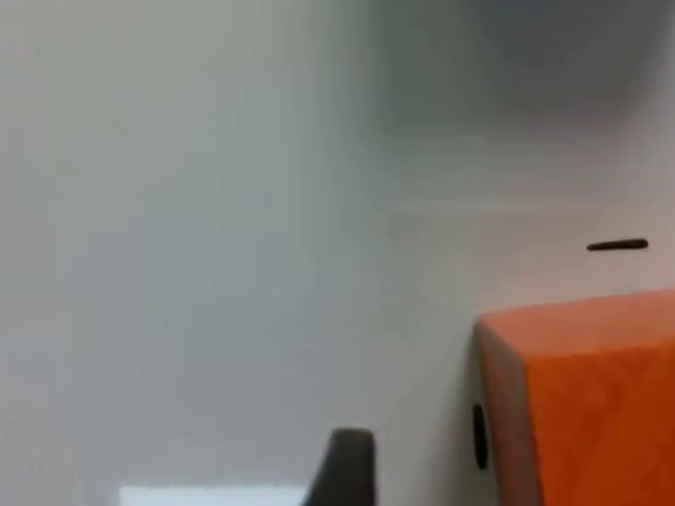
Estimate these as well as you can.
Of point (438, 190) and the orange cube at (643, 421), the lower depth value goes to the orange cube at (643, 421).
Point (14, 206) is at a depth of 15 cm.
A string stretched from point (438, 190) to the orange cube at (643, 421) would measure 6 cm.
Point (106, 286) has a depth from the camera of 15 cm.
